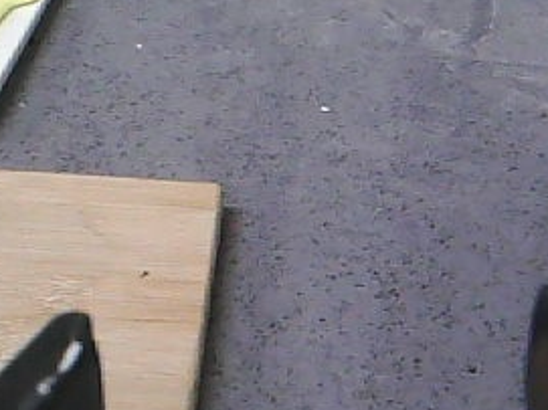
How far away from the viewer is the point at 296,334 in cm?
38.8

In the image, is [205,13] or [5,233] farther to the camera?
[205,13]

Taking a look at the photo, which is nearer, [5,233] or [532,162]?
[5,233]

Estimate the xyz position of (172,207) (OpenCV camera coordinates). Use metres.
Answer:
(-0.042, 0.001, 0.418)

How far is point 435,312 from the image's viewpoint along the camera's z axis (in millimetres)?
402

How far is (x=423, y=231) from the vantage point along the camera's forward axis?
44.1 centimetres

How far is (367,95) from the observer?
1.733 ft

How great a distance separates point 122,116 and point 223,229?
0.101m

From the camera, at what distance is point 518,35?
1.941ft

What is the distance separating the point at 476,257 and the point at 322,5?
0.242 metres

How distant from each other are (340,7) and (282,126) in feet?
0.469

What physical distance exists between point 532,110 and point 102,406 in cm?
45.1

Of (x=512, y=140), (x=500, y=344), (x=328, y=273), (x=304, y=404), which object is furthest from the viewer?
(x=512, y=140)

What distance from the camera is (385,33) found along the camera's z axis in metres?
0.585

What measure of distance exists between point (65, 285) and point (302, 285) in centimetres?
9.4

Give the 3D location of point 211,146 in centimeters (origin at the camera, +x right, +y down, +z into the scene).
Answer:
(-3.0, -2.8, 48.3)

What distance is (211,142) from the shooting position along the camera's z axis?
487 mm

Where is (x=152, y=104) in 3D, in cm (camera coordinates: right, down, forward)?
(-6.2, -5.2, 51.1)

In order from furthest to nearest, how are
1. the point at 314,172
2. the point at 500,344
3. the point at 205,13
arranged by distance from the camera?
the point at 205,13 > the point at 314,172 > the point at 500,344

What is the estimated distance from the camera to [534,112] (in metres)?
0.524

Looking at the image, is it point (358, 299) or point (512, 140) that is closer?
point (358, 299)

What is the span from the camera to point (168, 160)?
472mm

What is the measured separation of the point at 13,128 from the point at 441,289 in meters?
0.221
